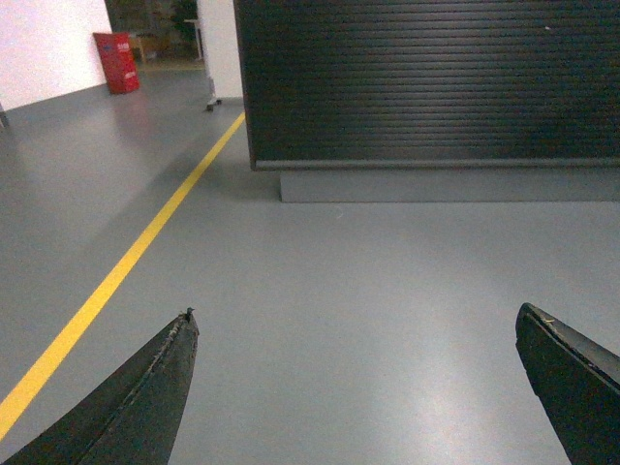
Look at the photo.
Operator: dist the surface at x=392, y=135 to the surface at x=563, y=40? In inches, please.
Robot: 21.5 inches.
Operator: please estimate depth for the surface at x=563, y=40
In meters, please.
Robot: 1.128 meters.
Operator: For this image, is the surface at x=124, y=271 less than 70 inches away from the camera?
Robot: Yep.
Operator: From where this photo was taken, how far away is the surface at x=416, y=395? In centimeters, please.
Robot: 74.5 centimeters.
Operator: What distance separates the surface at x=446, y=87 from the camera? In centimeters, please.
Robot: 120.5 centimeters.
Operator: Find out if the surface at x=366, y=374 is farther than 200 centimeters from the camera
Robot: Nope.
